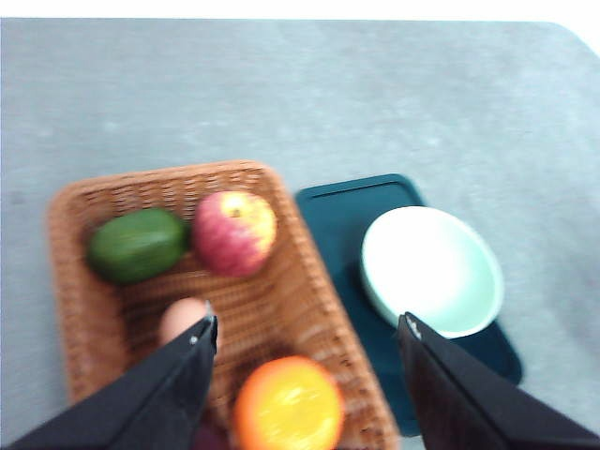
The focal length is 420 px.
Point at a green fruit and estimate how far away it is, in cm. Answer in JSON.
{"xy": [137, 244], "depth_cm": 34.1}
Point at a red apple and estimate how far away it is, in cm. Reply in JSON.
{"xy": [235, 232], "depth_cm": 34.9}
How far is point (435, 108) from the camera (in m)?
0.662
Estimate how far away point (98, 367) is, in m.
0.299
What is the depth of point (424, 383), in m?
0.105
